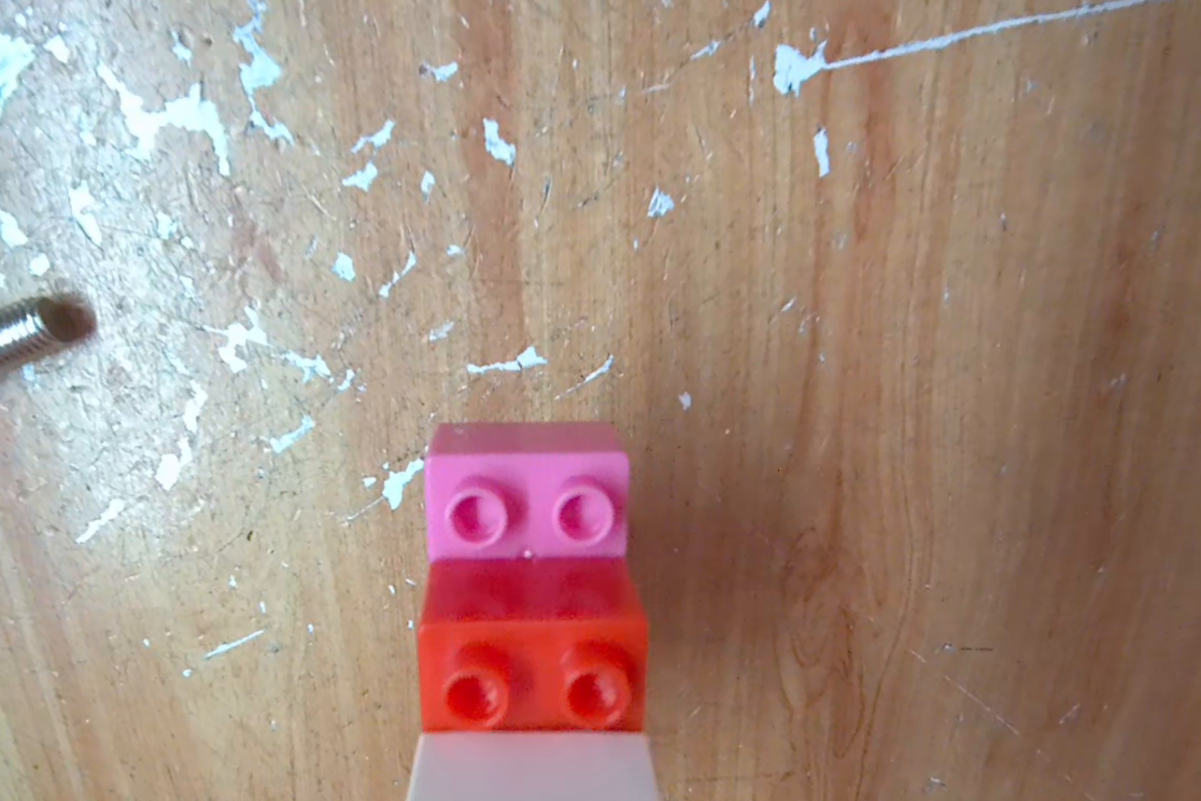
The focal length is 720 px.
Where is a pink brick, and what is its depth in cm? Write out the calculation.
Pixel: (525, 486)
Endpoints: (427, 492), (629, 488)
Apparent size = sqrt((629 - 427)^2 + (492 - 488)^2) = 202 px
True size: about 3.0 cm
Distance from the camera = focal length * true size / apparent size = 720 * 3.0 / 202 = 10.7 cm
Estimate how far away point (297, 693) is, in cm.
23.4
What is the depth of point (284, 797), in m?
0.246
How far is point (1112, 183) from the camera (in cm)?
19.5
